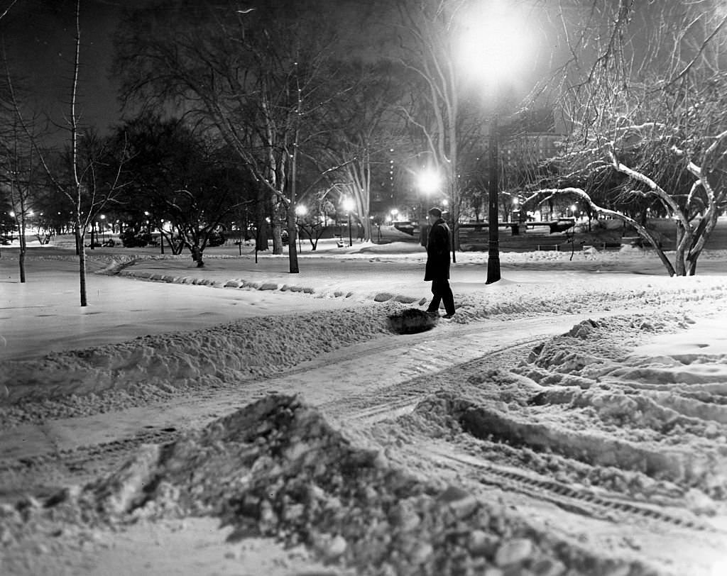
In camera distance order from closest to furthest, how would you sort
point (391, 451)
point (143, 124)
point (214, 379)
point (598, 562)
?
point (598, 562) → point (391, 451) → point (214, 379) → point (143, 124)

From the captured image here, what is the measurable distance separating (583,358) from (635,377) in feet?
2.78

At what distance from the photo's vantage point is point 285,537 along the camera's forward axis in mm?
3449

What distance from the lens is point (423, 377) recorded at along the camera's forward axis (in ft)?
23.9

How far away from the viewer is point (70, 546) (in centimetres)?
336

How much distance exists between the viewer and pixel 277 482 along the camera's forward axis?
4.02 m

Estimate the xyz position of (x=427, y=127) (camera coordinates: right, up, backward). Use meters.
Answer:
(3.69, 9.34, -36.12)

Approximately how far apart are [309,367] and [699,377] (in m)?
4.47

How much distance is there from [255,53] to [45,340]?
15.6 meters

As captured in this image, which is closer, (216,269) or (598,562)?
(598,562)

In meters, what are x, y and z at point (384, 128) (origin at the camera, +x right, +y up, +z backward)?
(1.25, 9.58, -37.19)

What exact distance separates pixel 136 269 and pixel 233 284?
8533 mm

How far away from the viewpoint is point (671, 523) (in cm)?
361

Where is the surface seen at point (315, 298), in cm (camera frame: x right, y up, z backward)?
(-113, -24, -1462)

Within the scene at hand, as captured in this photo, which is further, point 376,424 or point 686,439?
point 376,424

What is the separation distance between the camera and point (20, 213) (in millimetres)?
20203

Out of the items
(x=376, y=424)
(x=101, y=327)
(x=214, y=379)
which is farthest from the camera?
(x=101, y=327)

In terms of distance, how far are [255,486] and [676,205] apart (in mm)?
16558

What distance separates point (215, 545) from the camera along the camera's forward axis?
11.2ft

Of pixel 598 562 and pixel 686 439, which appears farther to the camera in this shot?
pixel 686 439

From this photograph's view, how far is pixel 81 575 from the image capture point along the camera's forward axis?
3.09 metres

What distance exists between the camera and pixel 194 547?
3.39 meters

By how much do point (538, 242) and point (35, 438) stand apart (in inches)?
1674
